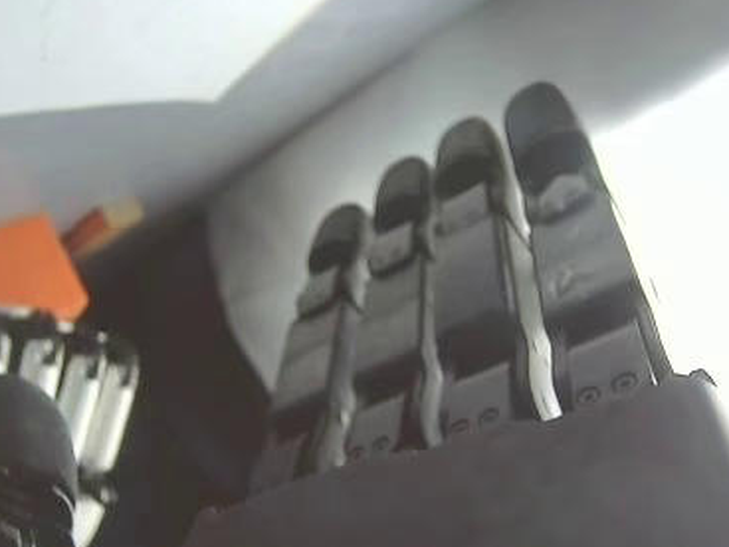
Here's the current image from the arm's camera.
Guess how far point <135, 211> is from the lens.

44.6 centimetres

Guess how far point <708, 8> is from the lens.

34.4 centimetres

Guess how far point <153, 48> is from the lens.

23.8 centimetres

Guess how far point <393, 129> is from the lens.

44.6 centimetres

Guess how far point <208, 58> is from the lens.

27.0 centimetres

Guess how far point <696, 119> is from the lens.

37.0 centimetres

